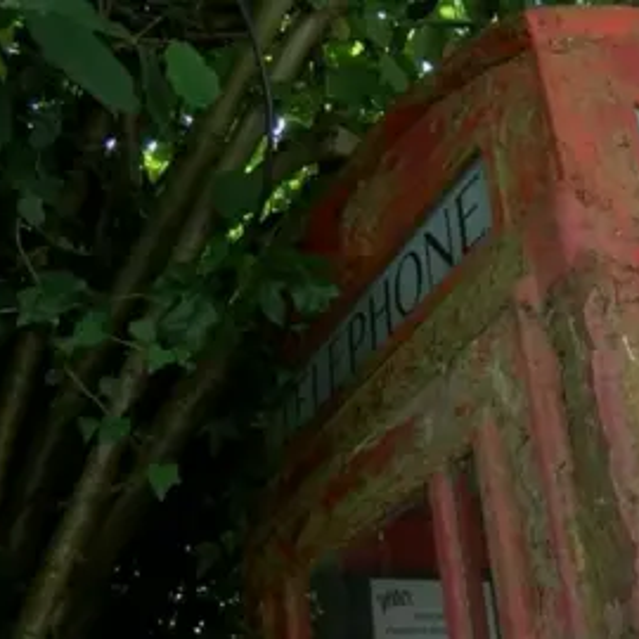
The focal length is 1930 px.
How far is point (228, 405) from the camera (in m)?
1.76
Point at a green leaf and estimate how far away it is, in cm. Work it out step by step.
Location: (84, 60)
Endpoints: (29, 15), (138, 107)
Size in the image = sqrt((138 - 29)**2 + (107 - 15)**2) = 143 px
Real size ~ 9.0 cm
Distance from the camera = focal length * real size / size in the image = 1930 * 9.0 / 143 = 121.5 cm
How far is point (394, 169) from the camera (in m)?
1.61
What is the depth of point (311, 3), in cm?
181.5
